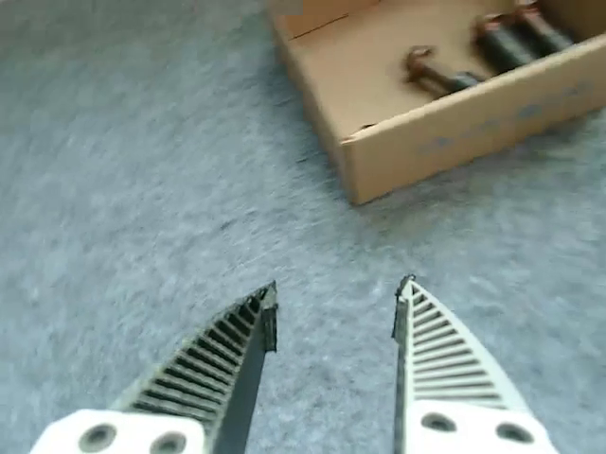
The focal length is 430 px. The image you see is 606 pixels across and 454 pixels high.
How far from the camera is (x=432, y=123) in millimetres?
185

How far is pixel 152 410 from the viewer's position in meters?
0.082

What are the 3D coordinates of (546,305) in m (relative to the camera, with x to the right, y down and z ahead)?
(0.105, 0.033, 0.185)

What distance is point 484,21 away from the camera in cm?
25.1

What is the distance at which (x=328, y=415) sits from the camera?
0.183 meters

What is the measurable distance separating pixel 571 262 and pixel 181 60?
279 millimetres

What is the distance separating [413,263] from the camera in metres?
0.205

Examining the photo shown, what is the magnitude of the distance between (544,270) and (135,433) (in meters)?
0.181

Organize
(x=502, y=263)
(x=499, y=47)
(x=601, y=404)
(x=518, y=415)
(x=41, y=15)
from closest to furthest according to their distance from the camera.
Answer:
(x=518, y=415)
(x=601, y=404)
(x=502, y=263)
(x=499, y=47)
(x=41, y=15)

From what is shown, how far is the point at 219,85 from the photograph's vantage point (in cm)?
29.3

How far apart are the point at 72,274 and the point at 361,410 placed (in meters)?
0.177

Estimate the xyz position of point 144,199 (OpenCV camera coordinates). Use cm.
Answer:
(-9.7, -1.7, 26.1)

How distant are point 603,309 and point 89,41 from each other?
0.393 meters

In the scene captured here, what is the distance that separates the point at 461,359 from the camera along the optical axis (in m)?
0.093

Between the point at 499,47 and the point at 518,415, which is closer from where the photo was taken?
the point at 518,415

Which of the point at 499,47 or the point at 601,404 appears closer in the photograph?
the point at 601,404

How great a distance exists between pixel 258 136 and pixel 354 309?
12.6 cm

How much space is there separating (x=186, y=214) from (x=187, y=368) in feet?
0.541

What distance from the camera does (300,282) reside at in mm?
213

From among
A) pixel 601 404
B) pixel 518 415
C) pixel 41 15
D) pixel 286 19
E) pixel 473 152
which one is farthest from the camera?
pixel 41 15

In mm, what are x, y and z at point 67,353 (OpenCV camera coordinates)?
(-123, 66, 224)

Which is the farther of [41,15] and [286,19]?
[41,15]

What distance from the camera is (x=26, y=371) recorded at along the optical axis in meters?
0.225
